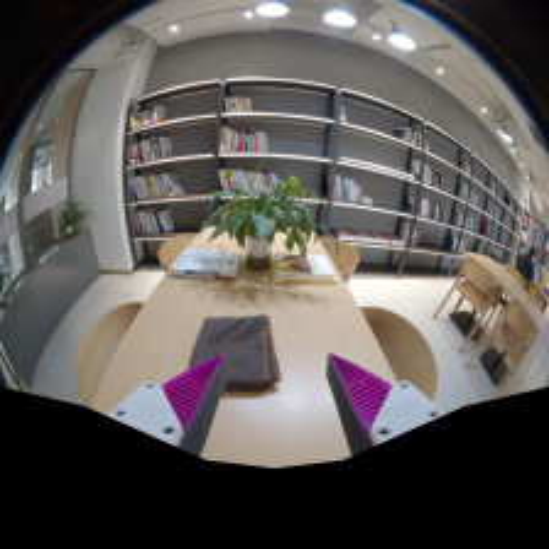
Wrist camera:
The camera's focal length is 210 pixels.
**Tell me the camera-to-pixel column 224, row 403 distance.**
That's 0.35 metres.

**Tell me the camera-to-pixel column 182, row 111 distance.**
That's 1.61 metres.

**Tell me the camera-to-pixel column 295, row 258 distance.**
That's 0.84 metres.

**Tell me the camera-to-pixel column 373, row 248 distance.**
That's 2.54 metres.

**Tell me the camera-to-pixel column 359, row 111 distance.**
That's 1.67 metres.

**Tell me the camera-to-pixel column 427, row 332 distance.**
That's 1.53 metres.

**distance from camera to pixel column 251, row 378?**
Close to 0.38 metres.

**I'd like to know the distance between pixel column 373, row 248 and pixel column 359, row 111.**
approx 1.71 metres

